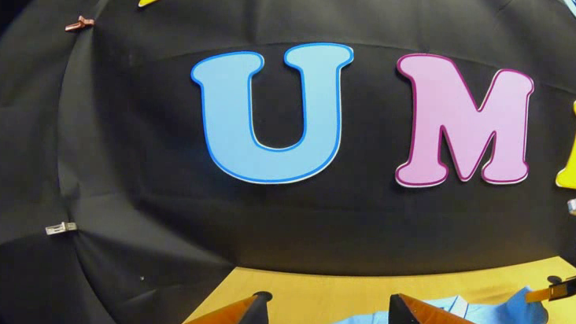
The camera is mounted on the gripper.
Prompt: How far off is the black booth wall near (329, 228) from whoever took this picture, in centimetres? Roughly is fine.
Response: 51

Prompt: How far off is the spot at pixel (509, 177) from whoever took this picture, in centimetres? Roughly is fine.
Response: 38

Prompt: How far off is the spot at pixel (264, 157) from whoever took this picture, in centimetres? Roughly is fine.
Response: 48

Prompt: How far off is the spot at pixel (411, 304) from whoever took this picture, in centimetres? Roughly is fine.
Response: 10

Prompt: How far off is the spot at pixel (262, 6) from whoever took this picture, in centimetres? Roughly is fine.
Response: 42

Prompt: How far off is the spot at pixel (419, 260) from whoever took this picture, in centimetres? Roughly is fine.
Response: 49

